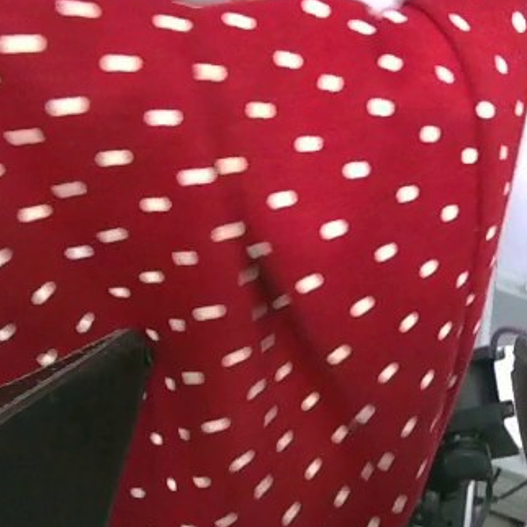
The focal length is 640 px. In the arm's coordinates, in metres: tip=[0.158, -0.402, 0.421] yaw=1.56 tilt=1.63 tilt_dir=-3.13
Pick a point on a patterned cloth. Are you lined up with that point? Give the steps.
Patterned cloth: at (265, 182)
Spot straight below the gripper: (327, 348)
Error right in the picture ~ -0.023 m
Error up in the picture ~ 0.002 m
Picture right, in the arm's axes = (cos(yaw), sin(yaw)) = (cos(1.56), sin(1.56)) = (0.011, 1.000)
Picture up, in the arm's axes = (-sin(yaw), cos(yaw)) = (-1.000, 0.011)
Move = error right * picture right + error up * picture up = -0.023 * (0.011, 1.000) + 0.002 * (-1.000, 0.011) = (-0.002, -0.023) m
New position = tip + move = (0.158, -0.402) + (-0.002, -0.023) = (0.156, -0.425) m
Distance to move = sqrt((-0.002)**2 + (-0.023)**2) = 0.023 m
Lined up (within 0.02 m)? 0.023 >= 0.02, so no
